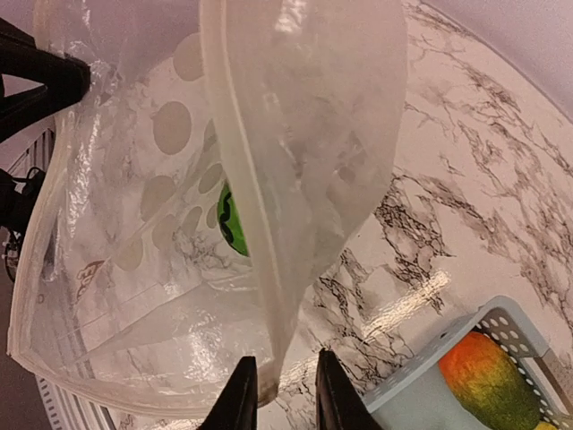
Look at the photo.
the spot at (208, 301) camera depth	30.3 centimeters
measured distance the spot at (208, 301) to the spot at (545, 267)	35.9 centimeters
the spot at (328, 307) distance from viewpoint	27.8 centimeters
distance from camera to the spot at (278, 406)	25.3 centimeters
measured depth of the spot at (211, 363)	27.9 centimeters
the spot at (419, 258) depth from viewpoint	27.4 centimeters
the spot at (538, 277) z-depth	23.3 centimeters
